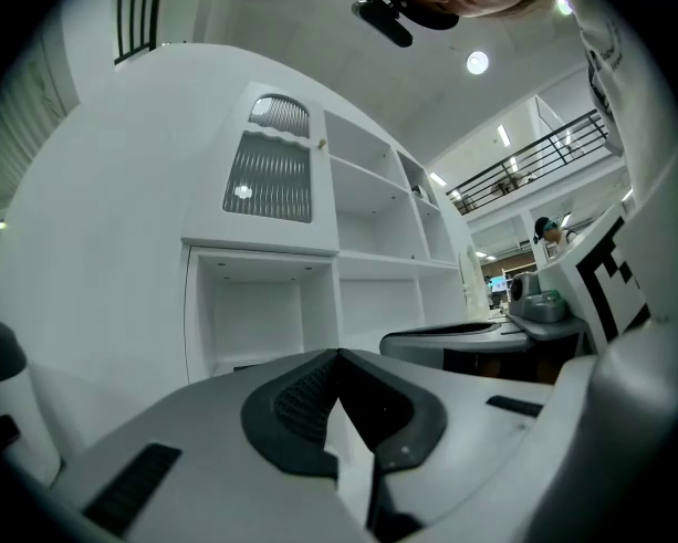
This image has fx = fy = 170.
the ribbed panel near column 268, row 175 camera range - 0.335m
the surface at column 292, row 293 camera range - 0.556m
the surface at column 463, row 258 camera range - 1.520m
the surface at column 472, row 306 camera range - 1.345m
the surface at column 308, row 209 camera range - 0.363m
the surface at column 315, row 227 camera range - 0.356m
